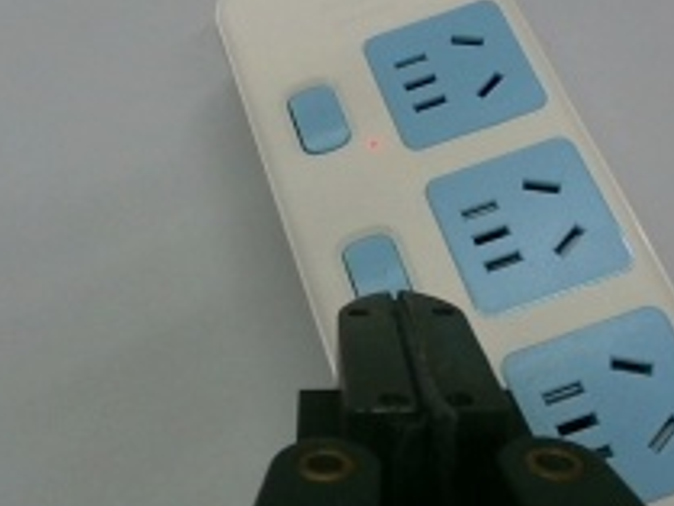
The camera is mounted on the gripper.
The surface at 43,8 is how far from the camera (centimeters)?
23.3
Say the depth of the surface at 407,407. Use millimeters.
79
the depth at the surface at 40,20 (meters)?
0.231
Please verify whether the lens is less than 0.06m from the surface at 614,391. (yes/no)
No.
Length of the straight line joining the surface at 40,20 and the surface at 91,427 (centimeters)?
13.7
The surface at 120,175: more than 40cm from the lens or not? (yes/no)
No.
